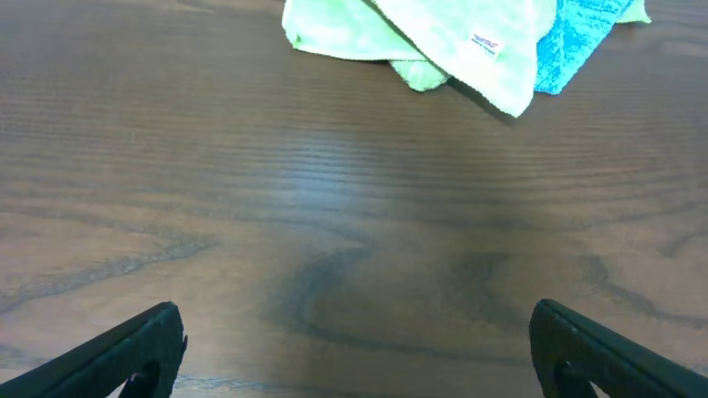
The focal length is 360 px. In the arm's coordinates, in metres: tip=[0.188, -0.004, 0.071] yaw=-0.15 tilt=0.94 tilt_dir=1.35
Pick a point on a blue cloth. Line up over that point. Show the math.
Blue cloth: pixel (586, 17)
Spot straight below the gripper: (333, 357)
Offset right in the picture ≈ 0.178 m
Offset up in the picture ≈ 0.231 m
Picture right, in the arm's axes = (cos(yaw), sin(yaw)) = (cos(-0.15), sin(-0.15)) = (0.989, -0.149)
Picture up, in the arm's axes = (-sin(yaw), cos(yaw)) = (0.149, 0.989)
Move = offset right · picture right + offset up · picture up = 0.178 · (0.989, -0.149) + 0.231 · (0.149, 0.989) = (0.210, 0.202) m
New position = tip + move = (0.188, -0.004) + (0.210, 0.202) = (0.398, 0.198) m
Length of the move = √(0.210² + 0.202²) = 0.291 m
Already lined up (within 0.02 m)? 0.291 ≥ 0.02, so no
